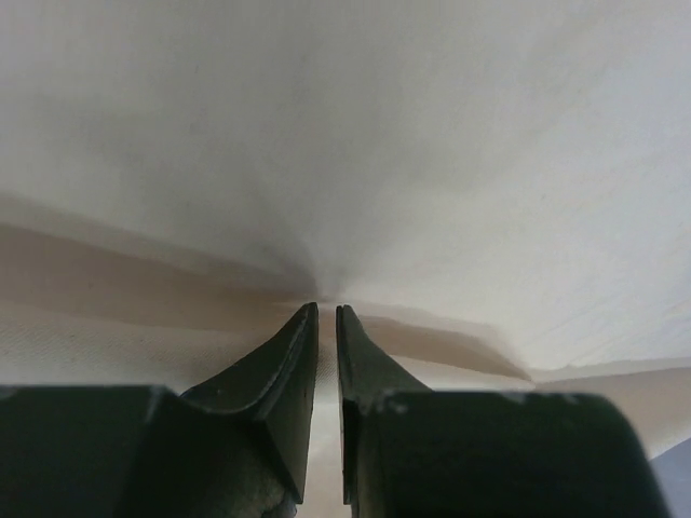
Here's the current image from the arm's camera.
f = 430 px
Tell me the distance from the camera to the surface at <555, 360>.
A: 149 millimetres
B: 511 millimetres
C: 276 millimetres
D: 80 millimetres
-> C
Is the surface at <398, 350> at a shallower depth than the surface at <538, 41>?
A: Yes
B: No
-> B
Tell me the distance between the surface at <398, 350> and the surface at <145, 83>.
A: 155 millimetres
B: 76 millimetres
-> A
